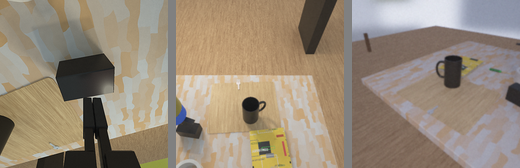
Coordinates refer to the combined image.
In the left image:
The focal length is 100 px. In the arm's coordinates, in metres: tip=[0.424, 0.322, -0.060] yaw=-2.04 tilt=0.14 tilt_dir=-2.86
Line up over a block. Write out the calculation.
Block: at (85, 77)
Where the gripper would land: (87, 85)
Offset right in the picture ≈ -0.003 m
Offset up in the picture ≈ 0.013 m
Picture right, in the arm's axes = (cos(yaw), sin(yaw)) = (cos(-2.04), sin(-2.04)) = (-0.452, -0.892)
Picture up, in the arm's axes = (-sin(yaw), cos(yaw)) = (0.892, -0.452)
Move = offset right · picture right + offset up · picture up = -0.003 · (-0.452, -0.892) + 0.013 · (0.892, -0.452) = (0.013, -0.003) m
New position = tip + move = (0.424, 0.322) + (0.013, -0.003) = (0.437, 0.319) m
Length of the move = √(0.013² + (-0.003)²) = 0.013 m
Lined up before moving (within 0.02 m)? 0.013 < 0.02, so yes
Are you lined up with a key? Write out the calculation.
Key: at (54, 146)
Where the gripper would land: (87, 85)
Offset right in the picture ≈ -0.094 m
Offset up in the picture ≈ -0.280 m
Picture right, in the arm's axes = (cos(yaw), sin(yaw)) = (cos(-2.04), sin(-2.04)) = (-0.452, -0.892)
Picture up, in the arm's axes = (-sin(yaw), cos(yaw)) = (0.892, -0.452)
Move = offset right · picture right + offset up · picture up = -0.094 · (-0.452, -0.892) + (-0.280) · (0.892, -0.452) = (-0.207, 0.210) m
New position = tip + move = (0.424, 0.322) + (-0.207, 0.210) = (0.217, 0.532) m
Length of the move = √((-0.207)² + 0.210²) = 0.295 m
Lined up (within 0.02 m)? 0.295 ≥ 0.02, so no
